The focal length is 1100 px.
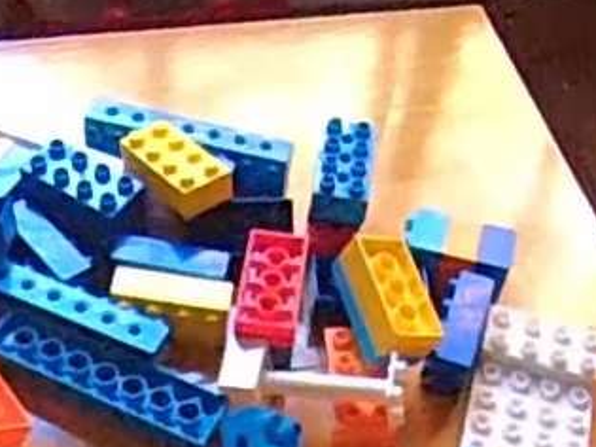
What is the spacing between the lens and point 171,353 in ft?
1.876

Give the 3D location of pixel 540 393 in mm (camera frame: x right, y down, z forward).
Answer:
(129, 90, 585)

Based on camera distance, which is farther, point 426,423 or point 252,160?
point 252,160

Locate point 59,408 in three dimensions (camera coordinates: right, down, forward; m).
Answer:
(-0.120, 0.093, 0.547)

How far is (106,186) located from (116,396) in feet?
0.404

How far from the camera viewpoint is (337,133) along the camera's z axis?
2.105ft

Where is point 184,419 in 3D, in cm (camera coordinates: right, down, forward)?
(-5.7, 9.8, 54.4)

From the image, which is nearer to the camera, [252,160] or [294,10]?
[252,160]

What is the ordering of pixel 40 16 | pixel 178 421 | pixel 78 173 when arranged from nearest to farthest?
pixel 178 421 → pixel 78 173 → pixel 40 16

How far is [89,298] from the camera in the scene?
0.575 meters

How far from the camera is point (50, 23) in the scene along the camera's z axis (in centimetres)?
126.4

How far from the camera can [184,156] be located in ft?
2.031

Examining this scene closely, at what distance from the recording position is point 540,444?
1.863 feet

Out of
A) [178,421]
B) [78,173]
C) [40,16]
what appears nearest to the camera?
[178,421]

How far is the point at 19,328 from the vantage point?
0.569 metres

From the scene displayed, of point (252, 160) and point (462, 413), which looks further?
point (252, 160)

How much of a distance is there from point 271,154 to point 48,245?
0.148m

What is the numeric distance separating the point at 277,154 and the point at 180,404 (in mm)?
181

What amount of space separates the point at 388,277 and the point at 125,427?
156 millimetres

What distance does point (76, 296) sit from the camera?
57.4cm

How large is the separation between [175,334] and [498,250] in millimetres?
195

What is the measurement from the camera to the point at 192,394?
551 millimetres

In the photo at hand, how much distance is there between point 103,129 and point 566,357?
304mm
